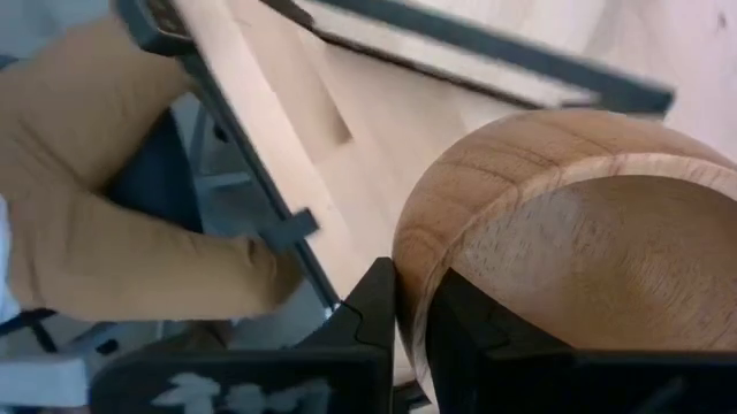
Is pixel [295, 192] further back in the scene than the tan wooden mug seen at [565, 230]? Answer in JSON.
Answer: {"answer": true}
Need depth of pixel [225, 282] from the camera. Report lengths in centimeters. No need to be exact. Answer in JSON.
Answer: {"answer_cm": 60}
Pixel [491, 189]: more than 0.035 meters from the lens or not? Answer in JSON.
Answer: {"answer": true}
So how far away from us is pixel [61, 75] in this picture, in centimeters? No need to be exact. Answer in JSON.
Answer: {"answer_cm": 59}
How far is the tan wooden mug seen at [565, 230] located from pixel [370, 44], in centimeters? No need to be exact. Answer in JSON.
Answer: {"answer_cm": 21}
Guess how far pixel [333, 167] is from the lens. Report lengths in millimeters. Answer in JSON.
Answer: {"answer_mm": 357}
